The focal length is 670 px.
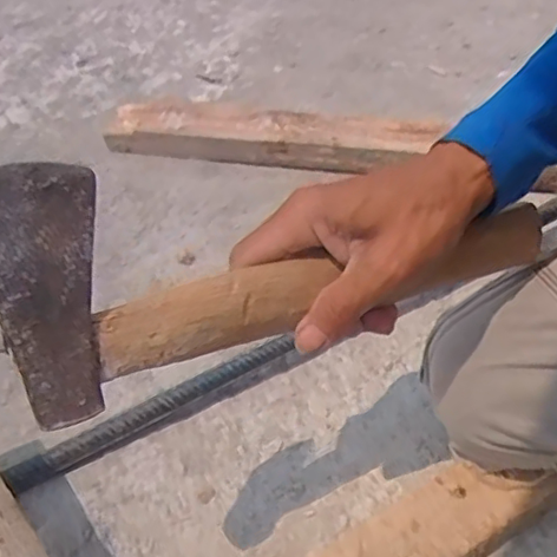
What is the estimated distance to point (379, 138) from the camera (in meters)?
0.78

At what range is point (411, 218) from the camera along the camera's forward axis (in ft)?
1.12

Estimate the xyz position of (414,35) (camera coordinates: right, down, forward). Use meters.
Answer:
(0.213, -0.380, 1.065)

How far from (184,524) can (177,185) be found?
43.2cm

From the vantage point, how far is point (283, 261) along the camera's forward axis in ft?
1.17

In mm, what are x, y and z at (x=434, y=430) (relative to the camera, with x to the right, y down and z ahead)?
(129, 126, 552)

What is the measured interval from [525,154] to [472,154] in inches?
1.23

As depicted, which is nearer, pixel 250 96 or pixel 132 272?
pixel 132 272

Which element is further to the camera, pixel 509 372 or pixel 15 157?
pixel 15 157

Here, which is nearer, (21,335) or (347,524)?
(21,335)

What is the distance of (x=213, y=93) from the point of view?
96.1 centimetres

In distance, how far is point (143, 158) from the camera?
85.0 centimetres

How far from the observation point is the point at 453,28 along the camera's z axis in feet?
3.54

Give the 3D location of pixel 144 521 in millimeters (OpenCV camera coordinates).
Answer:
(-102, 184, 498)

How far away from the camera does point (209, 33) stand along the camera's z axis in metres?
1.10

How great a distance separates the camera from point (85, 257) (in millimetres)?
299

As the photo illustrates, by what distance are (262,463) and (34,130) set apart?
2.069 ft

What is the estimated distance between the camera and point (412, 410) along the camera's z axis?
0.57 meters

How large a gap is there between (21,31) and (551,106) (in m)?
1.03

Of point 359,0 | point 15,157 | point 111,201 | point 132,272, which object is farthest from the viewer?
point 359,0

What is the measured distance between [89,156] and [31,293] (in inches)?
24.64

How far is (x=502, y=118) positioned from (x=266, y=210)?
450 millimetres

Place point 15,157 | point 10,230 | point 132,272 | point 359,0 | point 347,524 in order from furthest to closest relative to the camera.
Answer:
point 359,0 → point 15,157 → point 132,272 → point 347,524 → point 10,230
